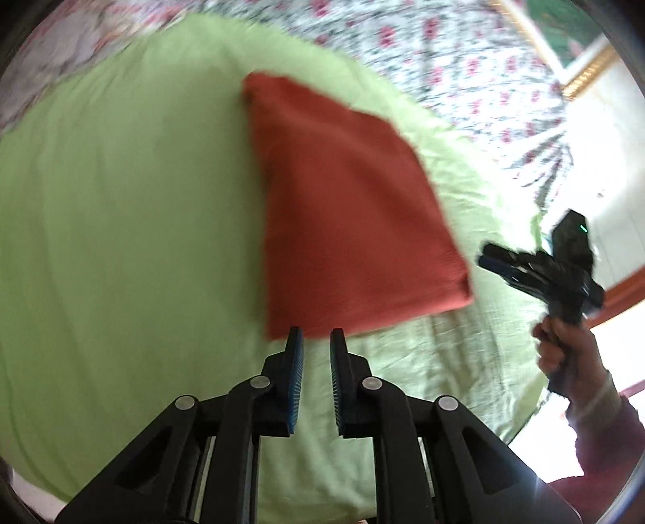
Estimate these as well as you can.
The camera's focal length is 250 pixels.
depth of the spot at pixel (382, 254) The z-distance from the camera to the spot at pixel (382, 254) is 8.2 inches.
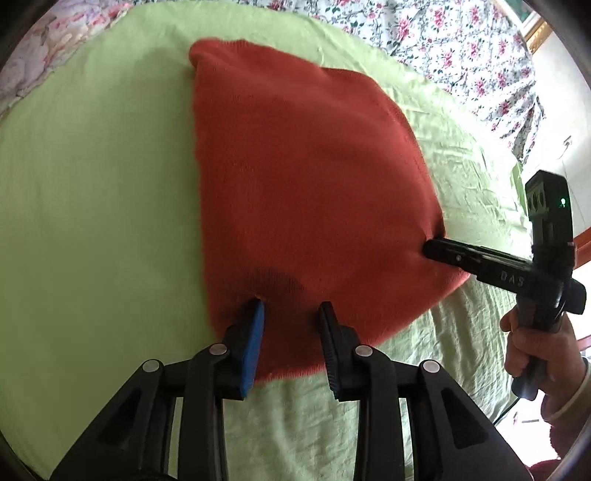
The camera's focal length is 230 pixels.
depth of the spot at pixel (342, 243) The z-distance from the camera to the spot at pixel (342, 243) is 5.5 inches.
